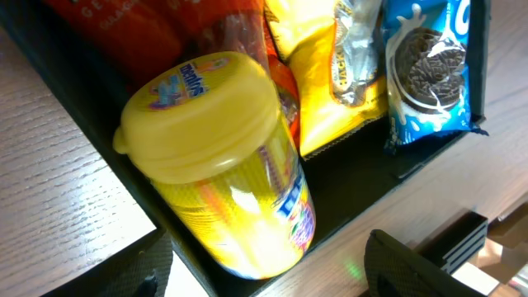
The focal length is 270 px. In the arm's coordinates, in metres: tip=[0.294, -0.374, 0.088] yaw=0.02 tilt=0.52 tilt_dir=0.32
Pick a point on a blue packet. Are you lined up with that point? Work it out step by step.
Blue packet: at (426, 24)
Spot straight below the gripper: (259, 239)
Error right in the picture ≈ 0.095 m
Error up in the picture ≈ 0.080 m
Picture right, in the arm's axes = (cos(yaw), sin(yaw)) = (cos(0.02), sin(0.02)) = (1.000, 0.020)
Picture up, in the arm's axes = (-sin(yaw), cos(yaw)) = (-0.020, 1.000)
Move = error right × picture right + error up × picture up = 0.095 × (1.000, 0.020) + 0.080 × (-0.020, 1.000) = (0.093, 0.082) m
New position = tip + move = (0.294, -0.374) + (0.093, 0.082) = (0.387, -0.292) m
Distance to move = √(0.093² + 0.082²) = 0.124 m
Lined up (within 0.02 m)? 0.124 ≥ 0.02, so no
